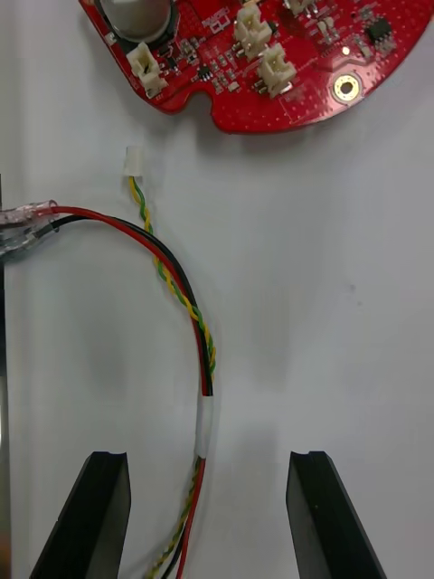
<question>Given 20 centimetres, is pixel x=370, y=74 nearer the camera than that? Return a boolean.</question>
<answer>true</answer>
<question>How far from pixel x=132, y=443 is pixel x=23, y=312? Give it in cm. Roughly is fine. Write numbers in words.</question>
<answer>six centimetres</answer>
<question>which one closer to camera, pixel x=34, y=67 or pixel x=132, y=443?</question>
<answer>pixel x=34, y=67</answer>
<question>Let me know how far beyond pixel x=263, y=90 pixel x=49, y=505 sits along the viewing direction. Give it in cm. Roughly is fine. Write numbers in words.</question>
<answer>five centimetres</answer>
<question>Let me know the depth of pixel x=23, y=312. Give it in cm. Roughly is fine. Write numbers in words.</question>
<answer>twelve centimetres</answer>
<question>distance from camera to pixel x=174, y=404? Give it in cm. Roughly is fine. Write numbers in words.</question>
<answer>thirteen centimetres</answer>
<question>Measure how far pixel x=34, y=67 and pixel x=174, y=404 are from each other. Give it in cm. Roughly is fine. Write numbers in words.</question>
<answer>eleven centimetres</answer>
